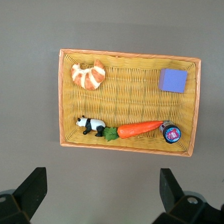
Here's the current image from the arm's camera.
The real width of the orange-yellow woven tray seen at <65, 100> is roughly 0.28 m.
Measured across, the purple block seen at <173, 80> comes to 0.07 m.
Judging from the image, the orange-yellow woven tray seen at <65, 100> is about 0.40 m long.
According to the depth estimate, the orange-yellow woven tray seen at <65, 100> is 0.58 m from the camera.
